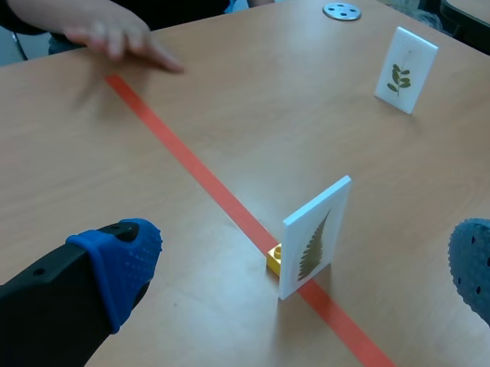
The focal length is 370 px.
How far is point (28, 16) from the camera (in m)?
0.480
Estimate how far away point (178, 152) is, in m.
0.418
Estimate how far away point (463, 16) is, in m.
0.744
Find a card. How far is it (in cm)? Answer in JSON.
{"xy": [410, 57], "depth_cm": 47.7}
